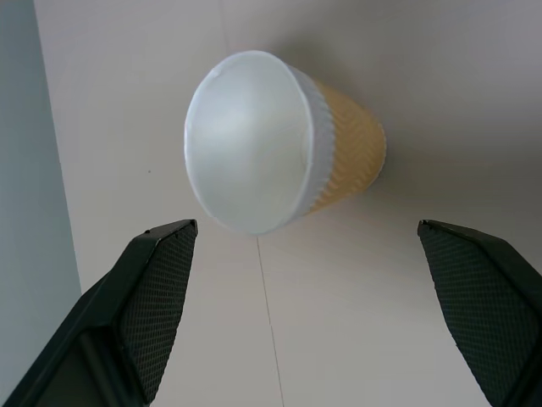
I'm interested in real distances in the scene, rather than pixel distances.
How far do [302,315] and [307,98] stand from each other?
18.3 centimetres

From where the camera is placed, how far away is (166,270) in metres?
0.078

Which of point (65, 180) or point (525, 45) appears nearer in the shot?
point (525, 45)

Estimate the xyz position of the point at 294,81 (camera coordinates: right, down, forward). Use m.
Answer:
(0.008, -0.042, 0.114)

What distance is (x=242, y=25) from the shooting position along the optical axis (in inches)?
9.59

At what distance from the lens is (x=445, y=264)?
9.0cm

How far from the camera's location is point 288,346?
26.7cm

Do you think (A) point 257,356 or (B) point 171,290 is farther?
(A) point 257,356

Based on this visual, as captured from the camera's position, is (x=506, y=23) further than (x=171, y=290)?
Yes

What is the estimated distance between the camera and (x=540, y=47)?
0.141m

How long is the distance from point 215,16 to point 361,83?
0.142 meters

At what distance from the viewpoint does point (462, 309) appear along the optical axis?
0.082m

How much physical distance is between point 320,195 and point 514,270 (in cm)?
8.1

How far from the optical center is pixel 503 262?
70mm

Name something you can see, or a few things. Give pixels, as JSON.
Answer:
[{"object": "cup", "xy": [279, 144]}]

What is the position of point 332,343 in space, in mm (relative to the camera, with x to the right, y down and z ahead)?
(44, 101, 237)

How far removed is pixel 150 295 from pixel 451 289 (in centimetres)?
7.5

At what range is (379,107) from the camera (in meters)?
0.186
